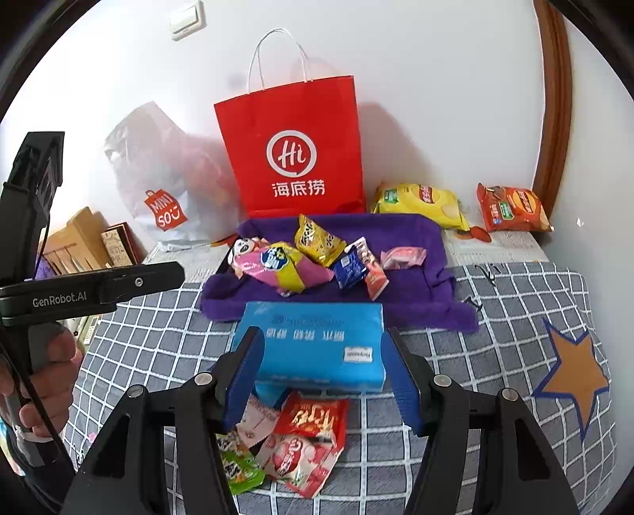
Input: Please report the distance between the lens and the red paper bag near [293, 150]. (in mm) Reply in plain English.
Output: The z-distance from the camera to the red paper bag near [293, 150] is 355 millimeters.
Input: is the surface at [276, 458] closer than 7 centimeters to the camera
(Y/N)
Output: N
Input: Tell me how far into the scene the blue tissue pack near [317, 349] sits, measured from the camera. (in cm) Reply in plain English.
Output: The depth of the blue tissue pack near [317, 349] is 21.8 centimeters.
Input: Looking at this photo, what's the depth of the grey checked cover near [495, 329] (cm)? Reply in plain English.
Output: The grey checked cover near [495, 329] appears at a camera distance of 25.2 centimeters.
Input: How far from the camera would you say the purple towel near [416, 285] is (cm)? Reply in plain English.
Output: The purple towel near [416, 285] has a depth from the camera of 31.5 centimeters.
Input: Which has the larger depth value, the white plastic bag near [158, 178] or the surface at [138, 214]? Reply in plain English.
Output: Depth comparison of the white plastic bag near [158, 178] and the surface at [138, 214]: the farther is the surface at [138, 214].
